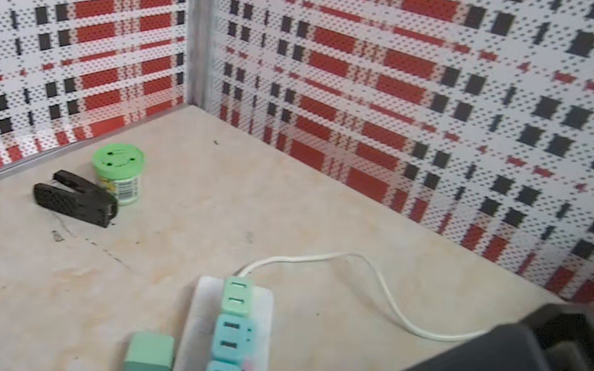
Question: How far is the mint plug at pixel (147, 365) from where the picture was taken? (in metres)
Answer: 0.331

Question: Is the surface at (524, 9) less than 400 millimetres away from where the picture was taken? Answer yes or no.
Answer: no

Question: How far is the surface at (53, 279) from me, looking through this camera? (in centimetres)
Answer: 40.6

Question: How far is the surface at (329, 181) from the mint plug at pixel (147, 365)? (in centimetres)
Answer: 40.9

